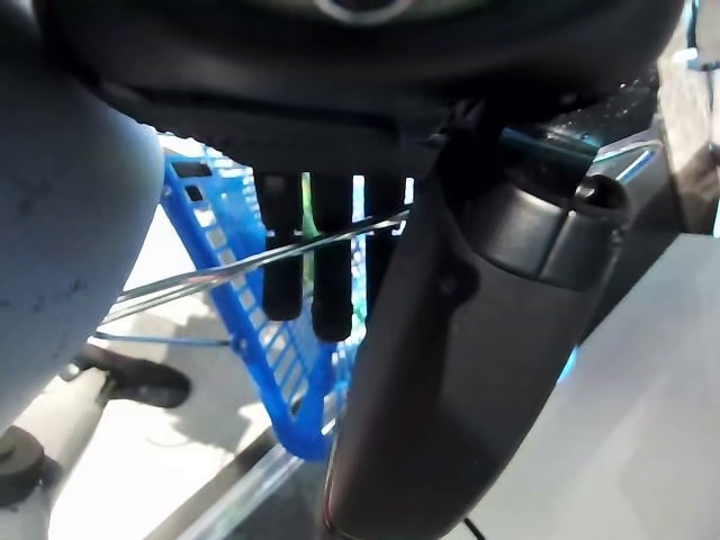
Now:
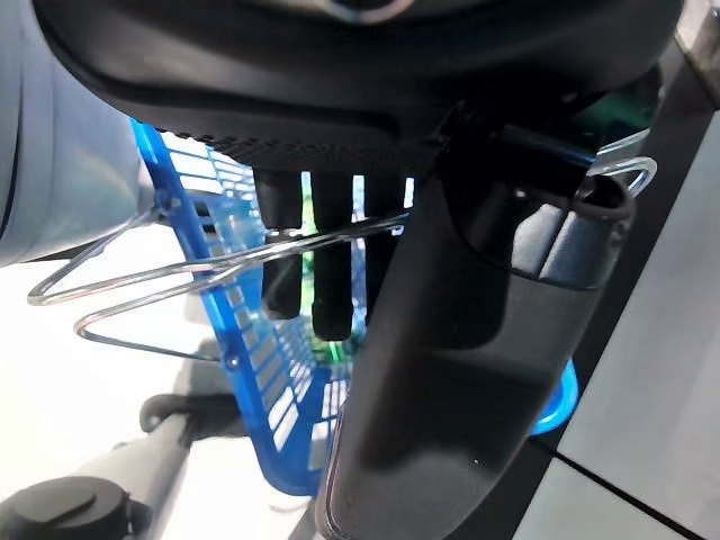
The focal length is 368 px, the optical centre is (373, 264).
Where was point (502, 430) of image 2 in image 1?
on the gripper
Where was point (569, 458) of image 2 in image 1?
hidden
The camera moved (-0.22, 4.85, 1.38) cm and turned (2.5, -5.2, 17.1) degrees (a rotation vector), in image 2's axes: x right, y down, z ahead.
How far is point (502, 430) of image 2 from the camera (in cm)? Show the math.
Same point in image 1: it moves with the camera, so can't triangulate
Depth ≈ 9.1 cm
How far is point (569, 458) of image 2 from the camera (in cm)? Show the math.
Same point in image 1: hidden, so can't triangulate
Depth ≈ 56.1 cm
